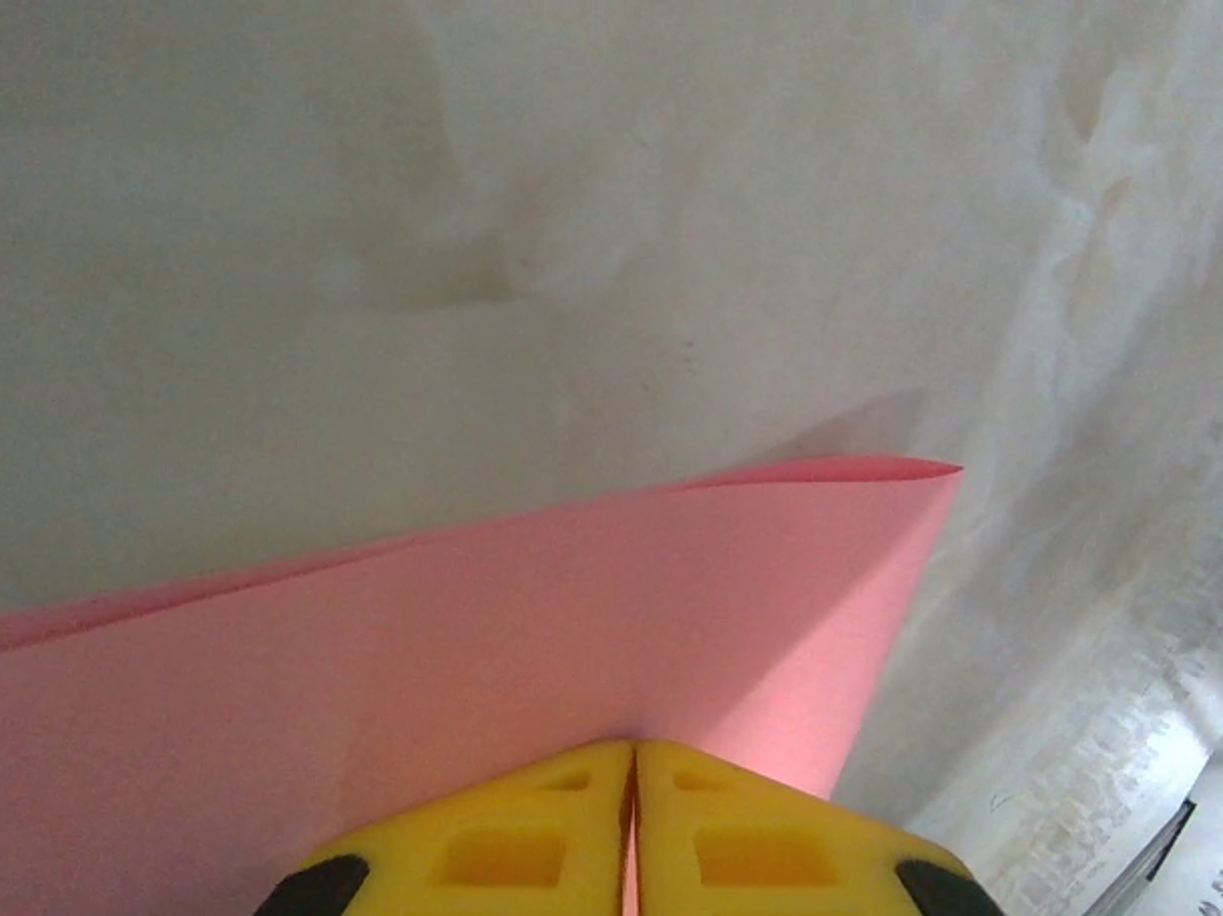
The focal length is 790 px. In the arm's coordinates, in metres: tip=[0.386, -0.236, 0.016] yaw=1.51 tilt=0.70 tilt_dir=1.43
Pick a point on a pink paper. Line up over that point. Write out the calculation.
Pink paper: pixel (197, 732)
Spot straight below the gripper: (625, 772)
Gap right in the image ≈ -0.040 m
Gap up in the image ≈ 0.033 m
Image right, in the arm's axes = (cos(yaw), sin(yaw)) = (cos(1.51), sin(1.51)) = (0.061, 0.998)
Image up, in the arm's axes = (-sin(yaw), cos(yaw)) = (-0.998, 0.061)
Move = gap right · image right + gap up · image up = -0.040 · (0.061, 0.998) + 0.033 · (-0.998, 0.061) = (-0.035, -0.038) m
New position = tip + move = (0.386, -0.236) + (-0.035, -0.038) = (0.351, -0.274) m
Length of the move = √((-0.035)² + (-0.038)²) = 0.052 m
Lined up before moving (within 0.02 m)? 0.052 ≥ 0.02, so no
